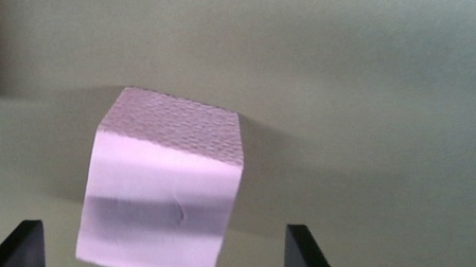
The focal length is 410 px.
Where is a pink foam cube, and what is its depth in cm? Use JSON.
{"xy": [162, 200], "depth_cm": 16.3}
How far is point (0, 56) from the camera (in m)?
0.216
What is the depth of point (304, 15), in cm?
20.0
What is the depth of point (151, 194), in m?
0.163
